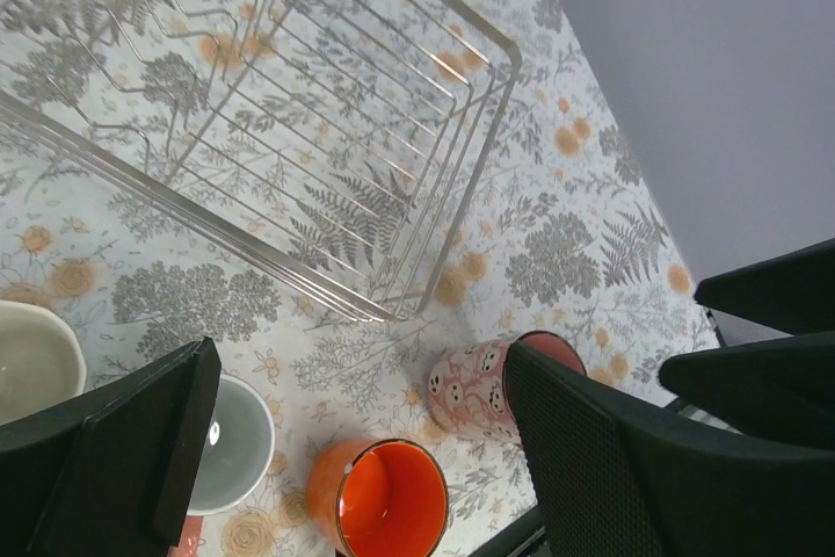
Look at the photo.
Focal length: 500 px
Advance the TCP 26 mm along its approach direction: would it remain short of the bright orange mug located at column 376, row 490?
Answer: yes
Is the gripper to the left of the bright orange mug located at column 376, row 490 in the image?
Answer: yes
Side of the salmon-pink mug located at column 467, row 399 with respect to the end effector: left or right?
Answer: right
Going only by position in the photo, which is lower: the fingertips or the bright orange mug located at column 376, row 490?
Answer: the bright orange mug located at column 376, row 490
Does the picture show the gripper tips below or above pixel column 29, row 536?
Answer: above
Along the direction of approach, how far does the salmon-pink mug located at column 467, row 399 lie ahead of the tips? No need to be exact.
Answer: approx. 11 cm
